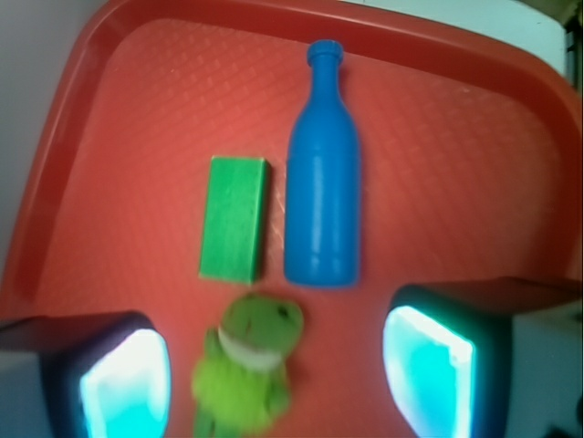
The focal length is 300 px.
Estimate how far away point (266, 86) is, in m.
0.15
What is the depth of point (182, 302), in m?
0.15
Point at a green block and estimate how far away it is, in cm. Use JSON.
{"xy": [234, 218], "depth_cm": 13.8}
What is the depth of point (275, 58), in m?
0.15
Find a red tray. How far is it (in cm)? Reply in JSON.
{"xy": [474, 182], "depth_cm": 13.2}
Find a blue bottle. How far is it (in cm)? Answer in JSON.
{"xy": [321, 182], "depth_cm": 12.3}
